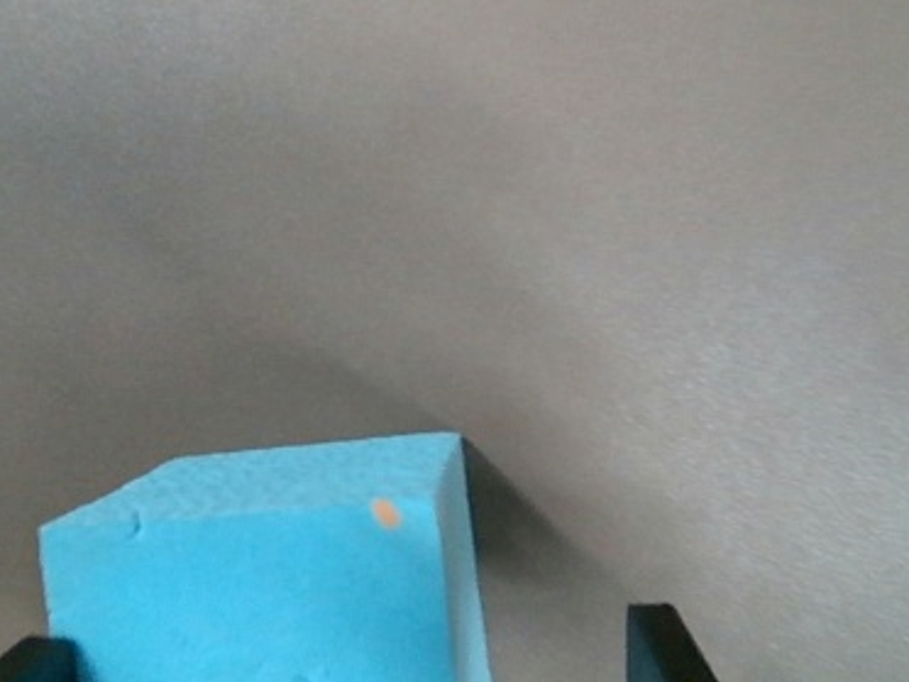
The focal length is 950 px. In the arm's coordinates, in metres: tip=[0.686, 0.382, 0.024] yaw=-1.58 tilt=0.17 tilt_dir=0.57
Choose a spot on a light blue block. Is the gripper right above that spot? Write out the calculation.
Light blue block: at (267, 649)
Going straight down, the gripper lands at: (351, 619)
Offset right in the image ≈ -0.008 m
Offset up in the image ≈ 0.005 m, ignoring height (the point only appears below the landing spot because of the viewpoint)
Image right, in the arm's axes = (cos(yaw), sin(yaw)) = (cos(-1.58), sin(-1.58)) = (-0.009, -1.000)
Image up, in the arm's axes = (-sin(yaw), cos(yaw)) = (1.000, -0.009)
Move = offset right * image right + offset up * image up = -0.008 * (-0.009, -1.000) + 0.005 * (1.000, -0.009) = (0.005, 0.008) m
New position = tip + move = (0.686, 0.382) + (0.005, 0.008) = (0.691, 0.390) m
Length of the move = sqrt(0.005^2 + 0.008^2) = 0.009 m
Lined up (within 0.02 m)? 0.009 < 0.02, so yes
